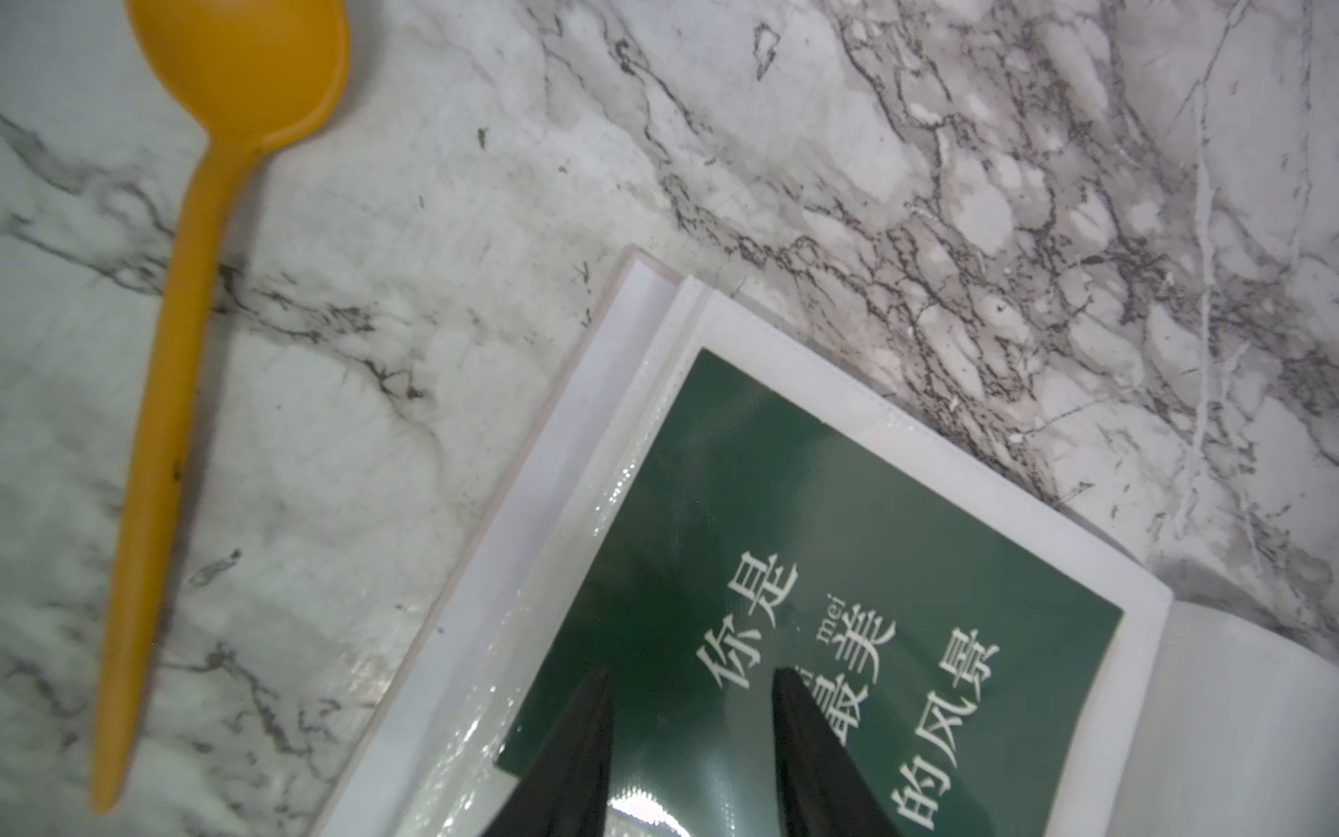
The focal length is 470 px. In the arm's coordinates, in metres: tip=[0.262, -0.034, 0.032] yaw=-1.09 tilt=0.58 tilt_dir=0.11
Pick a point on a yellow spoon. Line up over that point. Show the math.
Yellow spoon: at (248, 62)
Going straight down, the gripper lands at: (671, 663)
Gap right in the image ≈ -0.090 m
Gap up in the image ≈ 0.123 m
Image right, in the arm's axes = (cos(yaw), sin(yaw)) = (cos(-1.09), sin(-1.09)) = (0.462, -0.887)
Image up, in the arm's axes = (-sin(yaw), cos(yaw)) = (0.887, 0.462)
Move = gap right · image right + gap up · image up = -0.090 · (0.462, -0.887) + 0.123 · (0.887, 0.462) = (0.068, 0.137) m
Target = tip + move = (0.262, -0.034) + (0.068, 0.137) = (0.330, 0.103) m
Length of the move = √(0.068² + 0.137²) = 0.153 m
Lined up already (within 0.02 m)? 0.153 ≥ 0.02, so no
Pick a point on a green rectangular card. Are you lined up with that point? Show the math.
Green rectangular card: at (778, 553)
Going straight down, the gripper lands at: (671, 663)
Gap right in the image ≈ 0.027 m
Gap up in the image ≈ 0.022 m
Image right, in the arm's axes = (cos(yaw), sin(yaw)) = (cos(-1.09), sin(-1.09)) = (0.462, -0.887)
Image up, in the arm's axes = (-sin(yaw), cos(yaw)) = (0.887, 0.462)
Move = gap right · image right + gap up · image up = 0.027 · (0.462, -0.887) + 0.022 · (0.887, 0.462) = (0.032, -0.014) m
Target = tip + move = (0.262, -0.034) + (0.032, -0.014) = (0.294, -0.048) m
Length of the move = √(0.032² + (-0.014)²) = 0.035 m
Lined up (within 0.02 m)? 0.035 ≥ 0.02, so no
